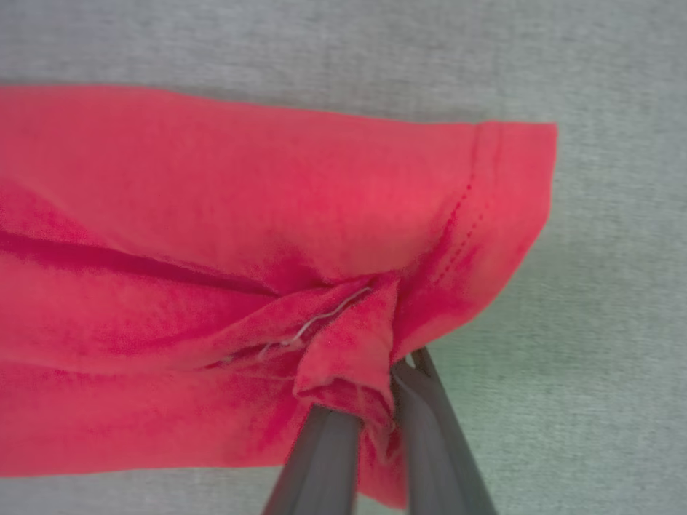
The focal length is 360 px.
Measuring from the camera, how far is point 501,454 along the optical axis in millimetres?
129

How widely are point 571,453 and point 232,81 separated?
18.4cm

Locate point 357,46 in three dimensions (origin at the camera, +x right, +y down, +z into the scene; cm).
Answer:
(0.5, -7.2, 12.1)

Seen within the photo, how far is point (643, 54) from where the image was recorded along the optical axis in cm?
11.7

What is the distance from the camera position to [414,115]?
121 mm

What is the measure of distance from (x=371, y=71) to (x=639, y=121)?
0.098 m

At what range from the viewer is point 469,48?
12.0 centimetres

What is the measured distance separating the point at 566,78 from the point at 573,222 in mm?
52

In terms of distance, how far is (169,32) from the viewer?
124 millimetres

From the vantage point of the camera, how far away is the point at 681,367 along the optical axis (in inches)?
4.89

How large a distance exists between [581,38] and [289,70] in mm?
104

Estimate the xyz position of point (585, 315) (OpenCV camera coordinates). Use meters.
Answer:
(0.091, 0.022, 0.125)

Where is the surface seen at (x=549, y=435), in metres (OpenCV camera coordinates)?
(0.079, 0.069, 0.129)

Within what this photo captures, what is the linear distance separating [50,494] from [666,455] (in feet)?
0.794

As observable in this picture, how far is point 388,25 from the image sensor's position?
4.74 inches

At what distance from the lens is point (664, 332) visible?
0.124m

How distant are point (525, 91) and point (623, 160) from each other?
1.72 inches

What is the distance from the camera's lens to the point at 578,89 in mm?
119
